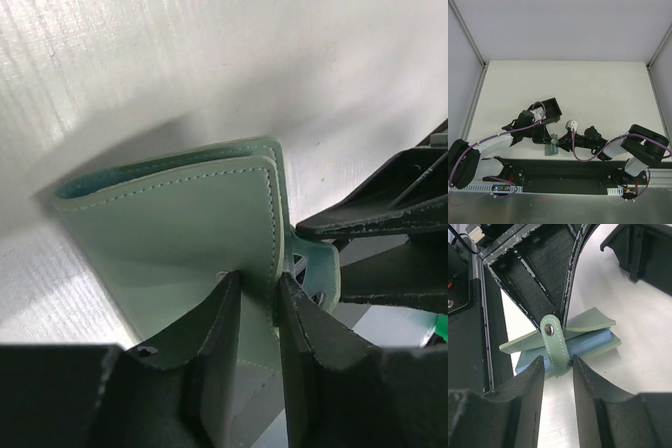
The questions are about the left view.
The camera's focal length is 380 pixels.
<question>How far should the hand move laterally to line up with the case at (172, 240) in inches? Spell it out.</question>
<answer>One inch to the left</answer>
